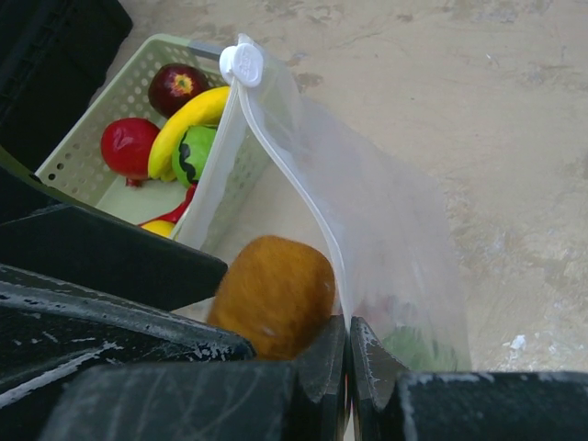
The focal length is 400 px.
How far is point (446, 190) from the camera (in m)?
0.444
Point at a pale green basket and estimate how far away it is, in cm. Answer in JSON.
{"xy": [75, 172], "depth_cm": 47.8}
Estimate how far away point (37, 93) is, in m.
0.498
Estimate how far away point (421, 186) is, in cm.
44.5
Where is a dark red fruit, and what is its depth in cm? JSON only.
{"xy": [177, 83], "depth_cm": 48.1}
